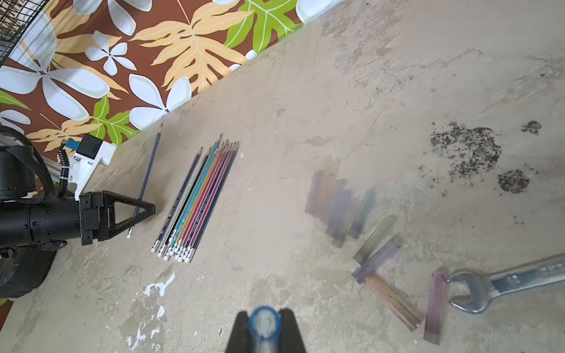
Q1. How far is the wrench seen at (540, 268) from me, looking through this camera?
A1. ~195 mm.

Q2. Measure the surface at (195, 96) to the wrench seen at (540, 268), straight line.
A2. ~593 mm.

Q3. What is the depth value of the surface at (314, 221)?
A3. ~295 mm.

Q4. What depth would a depth sensor at the camera report for the surface at (187, 337)?
A4. ~310 mm.

Q5. Quick one: depth of the surface at (393, 0)?
A5. ~399 mm.

Q6. Which is the far one, the surface at (195, 96) or the surface at (356, 168)?
A6. The surface at (195, 96).

